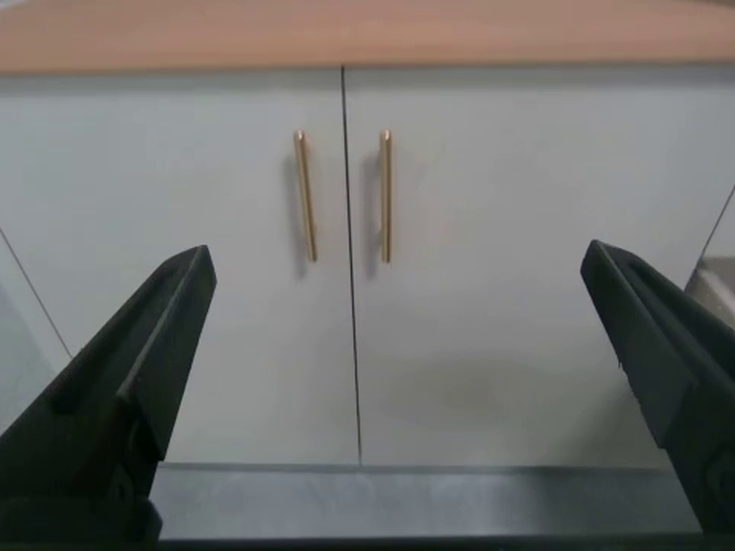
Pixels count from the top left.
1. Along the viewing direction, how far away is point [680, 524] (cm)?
approximately 88cm
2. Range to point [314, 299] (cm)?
approximately 63cm
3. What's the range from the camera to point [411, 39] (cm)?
approximately 44cm
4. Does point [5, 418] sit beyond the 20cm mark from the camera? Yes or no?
yes
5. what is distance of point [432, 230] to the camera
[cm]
approximately 56cm
